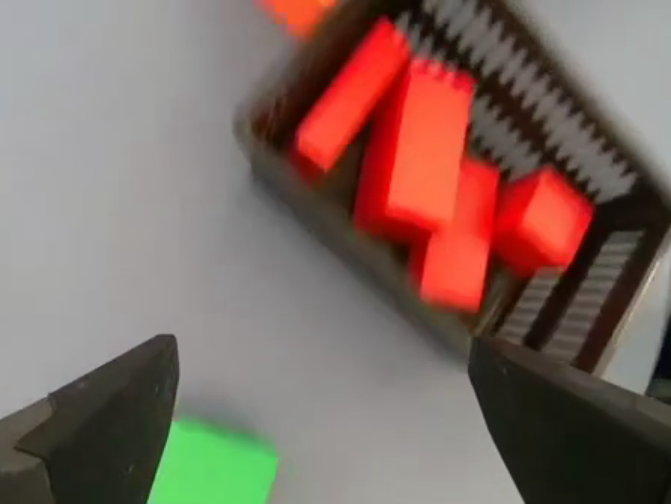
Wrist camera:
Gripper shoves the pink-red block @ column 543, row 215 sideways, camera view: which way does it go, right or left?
right
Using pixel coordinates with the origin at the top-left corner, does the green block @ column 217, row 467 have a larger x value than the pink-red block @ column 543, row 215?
no
